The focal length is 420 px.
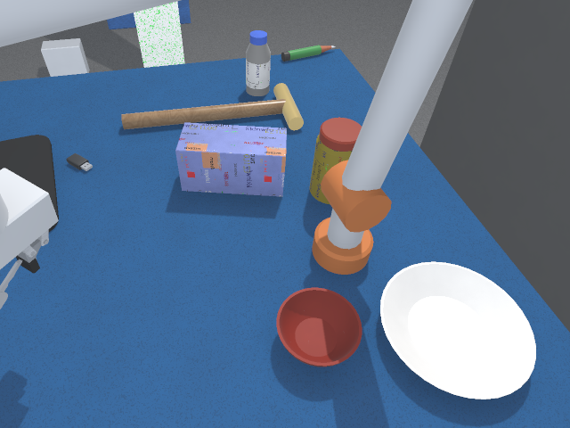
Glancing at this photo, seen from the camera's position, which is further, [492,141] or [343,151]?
[492,141]

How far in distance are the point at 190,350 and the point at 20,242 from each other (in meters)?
0.201

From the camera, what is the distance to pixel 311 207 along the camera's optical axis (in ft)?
1.932

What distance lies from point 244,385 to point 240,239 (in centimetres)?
18.8

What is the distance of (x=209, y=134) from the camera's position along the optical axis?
56.8 cm

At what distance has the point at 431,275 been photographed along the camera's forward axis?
0.502 m

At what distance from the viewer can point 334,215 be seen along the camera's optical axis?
0.473 meters

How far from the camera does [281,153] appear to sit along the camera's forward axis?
0.548 meters

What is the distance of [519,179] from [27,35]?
0.957m

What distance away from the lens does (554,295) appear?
886mm

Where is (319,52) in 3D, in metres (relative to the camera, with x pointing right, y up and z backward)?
(0.072, 0.344, -0.892)

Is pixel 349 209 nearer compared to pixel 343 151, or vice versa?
pixel 349 209

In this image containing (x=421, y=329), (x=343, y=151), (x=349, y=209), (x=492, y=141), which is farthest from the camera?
(x=492, y=141)

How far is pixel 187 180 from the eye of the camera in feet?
1.899

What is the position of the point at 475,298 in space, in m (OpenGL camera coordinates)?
(0.218, -0.097, -0.493)

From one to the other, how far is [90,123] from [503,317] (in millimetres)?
668

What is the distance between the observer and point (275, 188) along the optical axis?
1.926 feet
